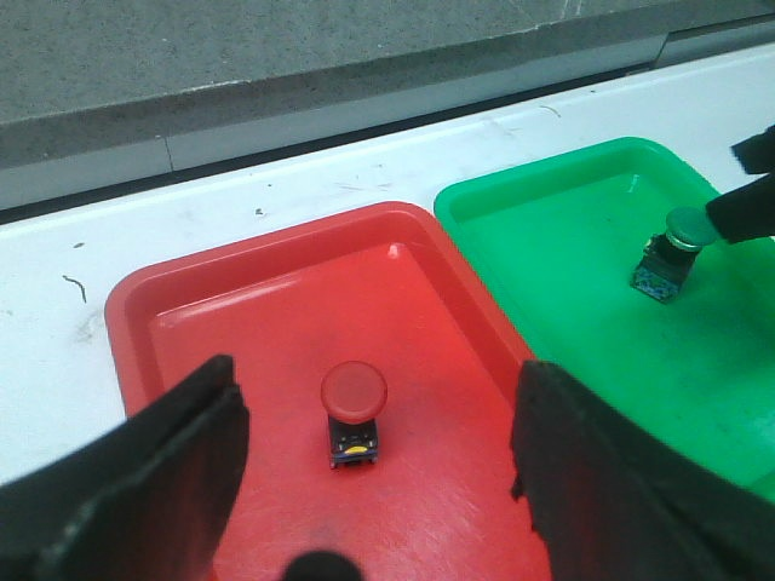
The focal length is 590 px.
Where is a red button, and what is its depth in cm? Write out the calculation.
Pixel: (354, 390)
Edges: (321, 392), (386, 392)
Span in pixels = 386 - 321 = 65 px
Real span ≈ 3.7 cm
Distance = focal length · real span / span in pixels = 590 · 3.7 / 65 = 33.6 cm
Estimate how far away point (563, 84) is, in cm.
69.8
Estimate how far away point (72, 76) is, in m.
0.480
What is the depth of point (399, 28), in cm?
57.6
